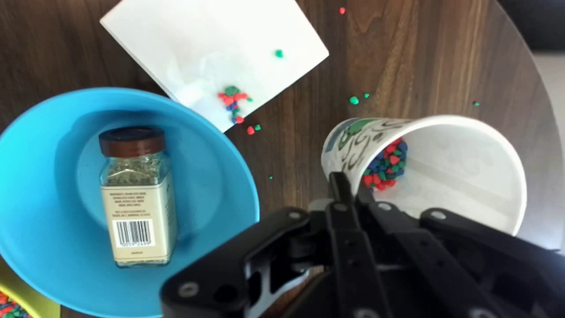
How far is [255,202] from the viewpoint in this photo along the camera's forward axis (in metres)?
0.228

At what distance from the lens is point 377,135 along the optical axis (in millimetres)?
166

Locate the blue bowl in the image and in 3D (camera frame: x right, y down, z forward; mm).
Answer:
[216, 176], at (-59, 14, 281)

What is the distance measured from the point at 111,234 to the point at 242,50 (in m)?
0.172

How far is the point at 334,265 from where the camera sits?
0.087 metres

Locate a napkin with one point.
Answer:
(247, 26)

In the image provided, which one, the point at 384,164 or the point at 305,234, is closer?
the point at 305,234

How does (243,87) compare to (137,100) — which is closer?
(137,100)

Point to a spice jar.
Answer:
(139, 212)

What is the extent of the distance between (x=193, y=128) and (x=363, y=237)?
0.184 metres

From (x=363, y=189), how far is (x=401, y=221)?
0.031 m

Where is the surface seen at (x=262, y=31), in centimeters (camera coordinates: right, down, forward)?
(-1.7, -9.9, 24.9)

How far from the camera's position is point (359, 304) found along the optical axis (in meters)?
0.072

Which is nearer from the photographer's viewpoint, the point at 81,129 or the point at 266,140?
the point at 81,129

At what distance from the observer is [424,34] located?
0.270 meters

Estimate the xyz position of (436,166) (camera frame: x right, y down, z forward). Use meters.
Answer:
(0.099, 0.004, 0.212)

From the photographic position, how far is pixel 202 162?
277 mm

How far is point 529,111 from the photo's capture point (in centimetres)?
30.9

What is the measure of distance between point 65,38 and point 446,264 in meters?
0.279

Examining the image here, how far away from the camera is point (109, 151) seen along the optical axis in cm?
22.5
